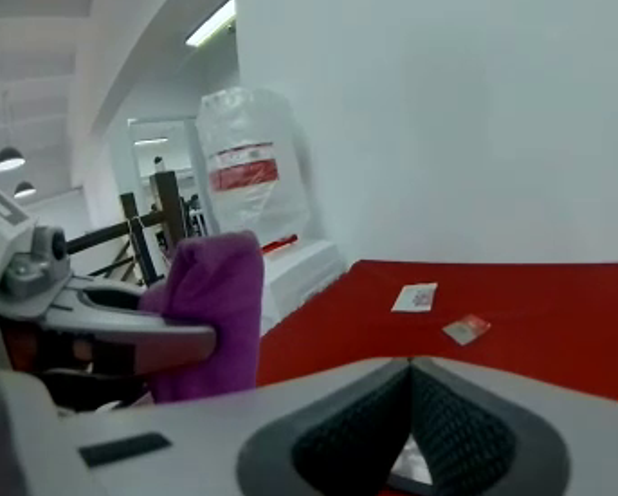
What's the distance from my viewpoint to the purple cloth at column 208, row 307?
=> approx. 0.181 meters
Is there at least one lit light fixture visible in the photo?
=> Yes, there is.
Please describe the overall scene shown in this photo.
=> The photo shows an indoor space with white walls, viewed from just behind a dark, textured gripper. A second robotic gripper on the left holds a purple cloth, and two small, flat packets lie on a red surface to the right. A large item wrapped in clear plastic, dark posts and hanging lamps can be seen in the background.
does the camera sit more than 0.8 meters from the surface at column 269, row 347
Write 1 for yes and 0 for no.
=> 0
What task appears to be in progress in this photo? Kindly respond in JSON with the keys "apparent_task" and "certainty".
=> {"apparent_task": "handling a purple cloth with a robotic gripper near a red surface", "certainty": "moderate; the final goal is not evident"}
